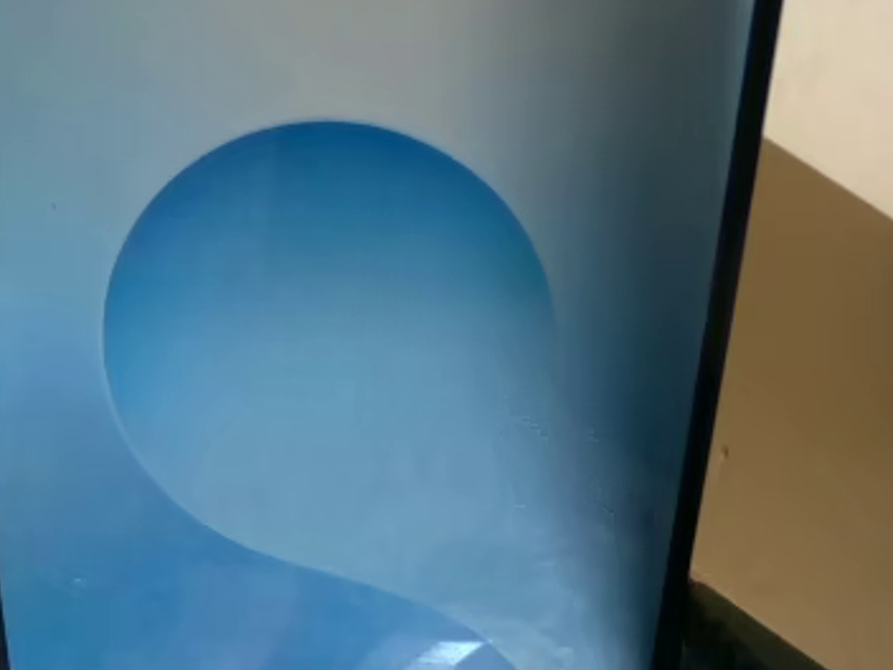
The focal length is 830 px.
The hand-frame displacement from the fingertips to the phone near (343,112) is 2 millimetres right, 57 millimetres up and 5 millimetres forward.
